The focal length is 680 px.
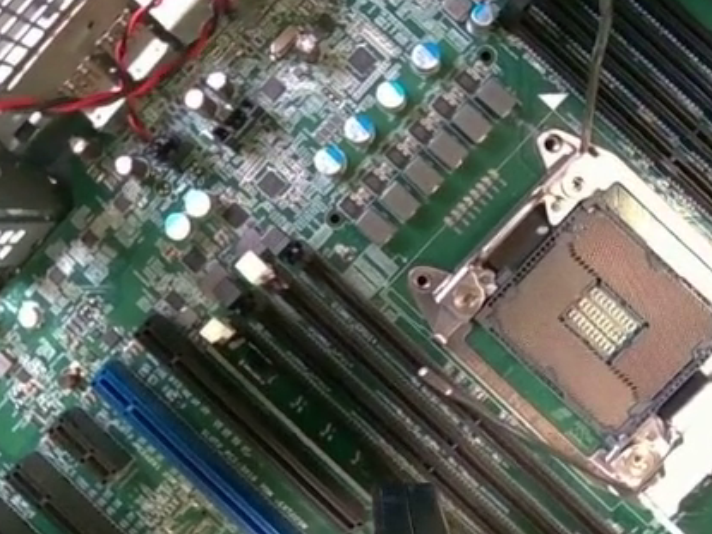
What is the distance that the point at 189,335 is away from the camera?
0.696 ft

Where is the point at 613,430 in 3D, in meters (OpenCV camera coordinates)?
(0.077, 0.049, 0.204)

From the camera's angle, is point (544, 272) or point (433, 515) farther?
point (544, 272)

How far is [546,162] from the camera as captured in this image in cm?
20.2

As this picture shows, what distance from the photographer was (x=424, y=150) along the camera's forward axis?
8.03 inches

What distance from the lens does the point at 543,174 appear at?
0.203 meters

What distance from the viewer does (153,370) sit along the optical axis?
215 mm

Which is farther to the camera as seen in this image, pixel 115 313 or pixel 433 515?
pixel 115 313

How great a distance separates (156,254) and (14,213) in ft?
0.140

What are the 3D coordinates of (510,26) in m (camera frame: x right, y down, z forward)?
(0.045, -0.070, 0.196)

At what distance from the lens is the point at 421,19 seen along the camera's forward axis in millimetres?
202

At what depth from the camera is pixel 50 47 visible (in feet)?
0.573

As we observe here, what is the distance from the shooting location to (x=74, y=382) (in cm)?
21.4

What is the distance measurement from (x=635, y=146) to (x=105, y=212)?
0.538 feet

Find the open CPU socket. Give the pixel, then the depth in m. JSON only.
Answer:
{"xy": [609, 325], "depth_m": 0.204}

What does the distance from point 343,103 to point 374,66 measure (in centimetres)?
1.5

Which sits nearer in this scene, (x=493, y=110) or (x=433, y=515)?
(x=433, y=515)

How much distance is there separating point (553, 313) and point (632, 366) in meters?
0.028
